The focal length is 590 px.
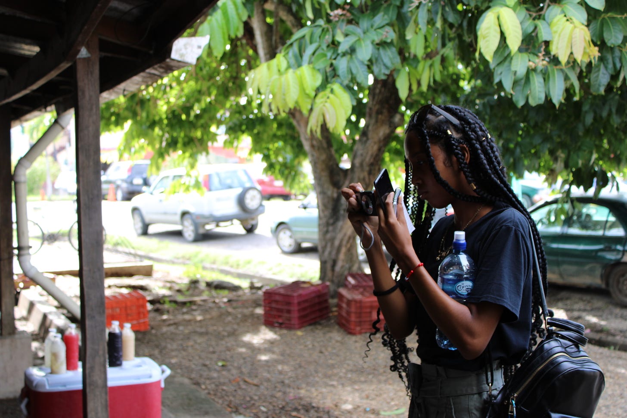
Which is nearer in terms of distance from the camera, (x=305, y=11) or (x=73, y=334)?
(x=73, y=334)

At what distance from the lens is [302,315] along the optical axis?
22.4ft

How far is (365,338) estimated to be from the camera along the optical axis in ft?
21.4

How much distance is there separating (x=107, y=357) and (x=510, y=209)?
2711 mm

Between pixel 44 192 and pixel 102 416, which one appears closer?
pixel 102 416

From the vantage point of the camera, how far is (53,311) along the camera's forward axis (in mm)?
5945

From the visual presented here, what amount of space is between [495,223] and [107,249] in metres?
13.5

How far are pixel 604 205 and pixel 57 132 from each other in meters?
6.75

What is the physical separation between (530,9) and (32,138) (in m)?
8.29

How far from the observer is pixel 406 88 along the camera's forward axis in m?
4.74

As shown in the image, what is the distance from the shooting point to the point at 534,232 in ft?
5.86

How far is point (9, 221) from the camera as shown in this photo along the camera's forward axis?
5.03m

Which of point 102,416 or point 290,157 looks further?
point 290,157

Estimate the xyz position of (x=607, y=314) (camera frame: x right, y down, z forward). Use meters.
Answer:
(3.71, 1.33, 7.43)

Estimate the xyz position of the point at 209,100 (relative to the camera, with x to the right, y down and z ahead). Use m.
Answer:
(-1.67, -1.73, 9.40)

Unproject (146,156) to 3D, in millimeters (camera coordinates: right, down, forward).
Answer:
(-9280, -2946, 32719)

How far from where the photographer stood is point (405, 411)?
14.8ft

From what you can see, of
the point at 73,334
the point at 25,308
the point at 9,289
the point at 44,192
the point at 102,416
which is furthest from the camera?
the point at 44,192

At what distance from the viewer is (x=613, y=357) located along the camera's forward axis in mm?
5945

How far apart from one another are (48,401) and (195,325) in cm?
381

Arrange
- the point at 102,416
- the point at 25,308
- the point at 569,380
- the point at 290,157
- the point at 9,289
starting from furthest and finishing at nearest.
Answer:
the point at 290,157, the point at 25,308, the point at 9,289, the point at 102,416, the point at 569,380

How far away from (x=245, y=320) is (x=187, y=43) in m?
4.57

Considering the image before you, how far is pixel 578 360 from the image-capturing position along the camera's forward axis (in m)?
1.64
